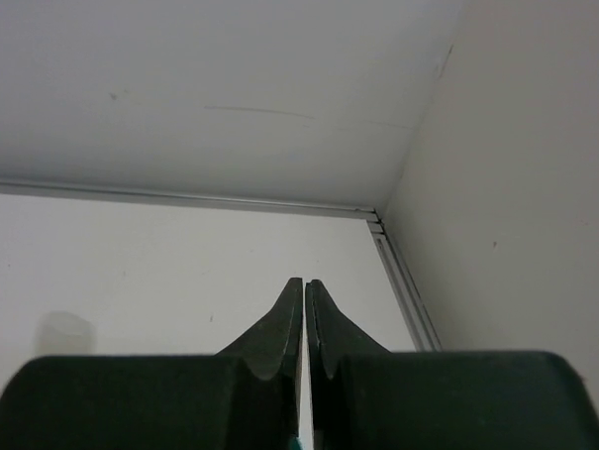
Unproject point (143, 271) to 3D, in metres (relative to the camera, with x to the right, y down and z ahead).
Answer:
(-0.210, 0.062, 0.526)

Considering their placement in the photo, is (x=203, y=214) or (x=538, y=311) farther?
(x=203, y=214)

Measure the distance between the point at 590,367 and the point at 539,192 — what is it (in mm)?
183

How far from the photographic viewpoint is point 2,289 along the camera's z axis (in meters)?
0.464

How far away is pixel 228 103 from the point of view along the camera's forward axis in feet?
2.010

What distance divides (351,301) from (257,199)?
0.269 meters

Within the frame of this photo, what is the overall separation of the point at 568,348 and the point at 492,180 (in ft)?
0.712

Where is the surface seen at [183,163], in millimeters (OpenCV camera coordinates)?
(-196, -105, 667)

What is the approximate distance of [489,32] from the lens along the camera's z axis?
0.510 m

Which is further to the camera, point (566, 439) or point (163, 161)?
point (163, 161)

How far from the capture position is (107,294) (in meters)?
0.487

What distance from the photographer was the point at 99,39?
0.530 meters

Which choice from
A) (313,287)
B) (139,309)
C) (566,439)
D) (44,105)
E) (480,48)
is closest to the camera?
(566,439)

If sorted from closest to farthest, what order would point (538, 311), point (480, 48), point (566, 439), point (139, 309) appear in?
point (566, 439) < point (538, 311) < point (139, 309) < point (480, 48)

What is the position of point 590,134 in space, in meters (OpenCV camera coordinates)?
(0.281, -0.088, 0.365)

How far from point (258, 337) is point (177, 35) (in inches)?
21.97

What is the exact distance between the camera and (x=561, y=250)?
0.388 metres

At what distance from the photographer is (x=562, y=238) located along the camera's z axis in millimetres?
388

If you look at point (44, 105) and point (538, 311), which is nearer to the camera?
point (538, 311)

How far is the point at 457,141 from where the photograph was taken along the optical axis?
0.570 m

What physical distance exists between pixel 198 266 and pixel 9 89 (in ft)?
1.183

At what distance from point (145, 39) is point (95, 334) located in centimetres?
39.0

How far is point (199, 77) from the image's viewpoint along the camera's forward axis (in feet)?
1.909
